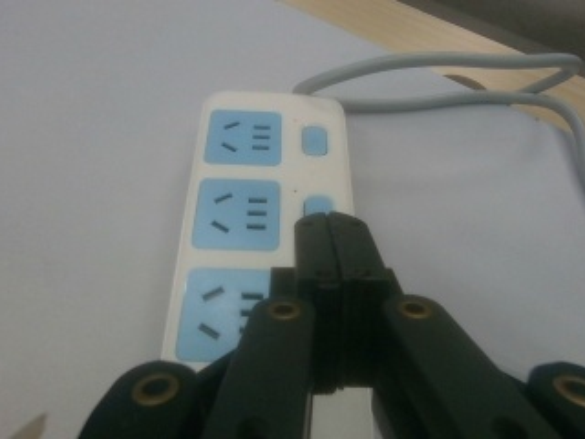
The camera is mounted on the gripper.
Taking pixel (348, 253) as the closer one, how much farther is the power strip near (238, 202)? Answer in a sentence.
Measured from the camera, the power strip near (238, 202) sits behind pixel (348, 253) by 7.7 cm.
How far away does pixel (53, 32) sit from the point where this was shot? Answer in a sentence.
In camera coordinates, pixel (53, 32) has a depth of 26.0 cm.
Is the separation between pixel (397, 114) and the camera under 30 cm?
Yep
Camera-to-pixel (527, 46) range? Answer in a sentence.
Pixel (527, 46) sits 140.7 cm from the camera.
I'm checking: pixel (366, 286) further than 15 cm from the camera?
Nope
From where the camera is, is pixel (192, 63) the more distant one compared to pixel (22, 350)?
Yep
